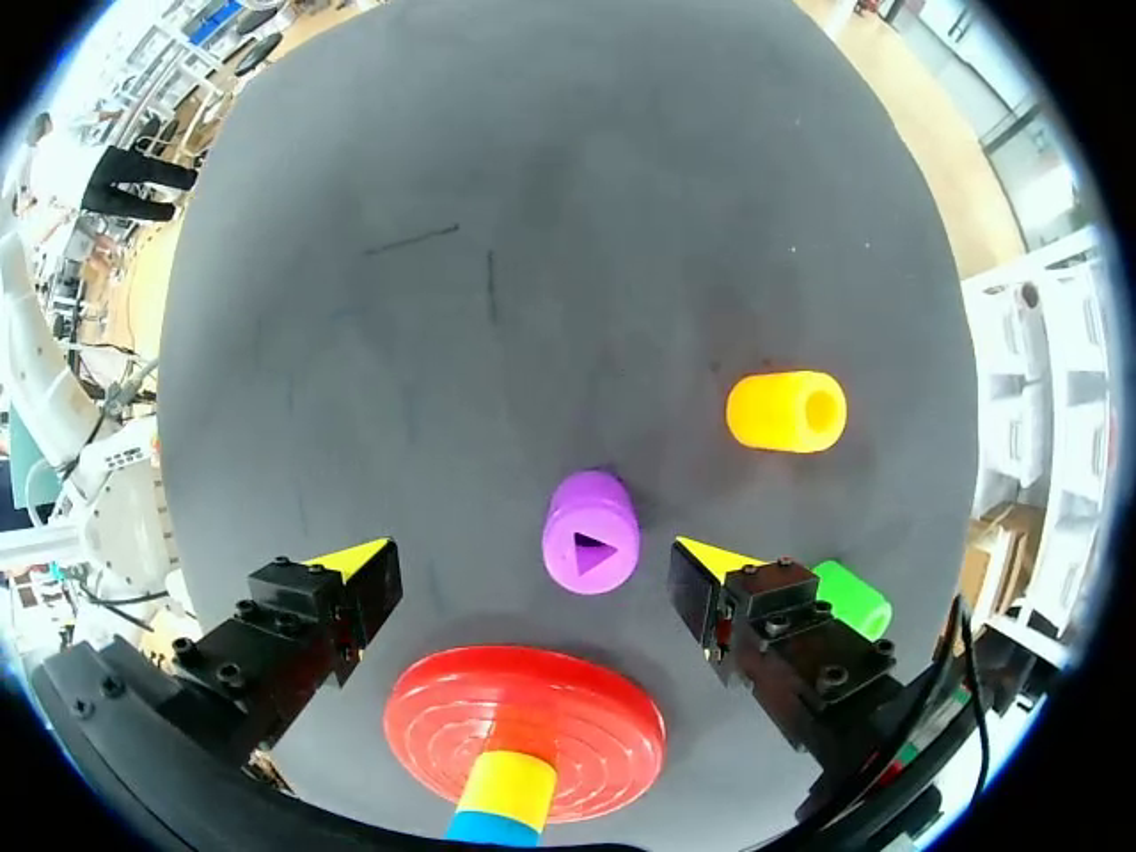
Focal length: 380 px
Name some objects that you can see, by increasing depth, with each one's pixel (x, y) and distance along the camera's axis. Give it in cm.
- yellow cylinder: [804, 410], 9.9 cm
- purple cylinder: [591, 535], 10.8 cm

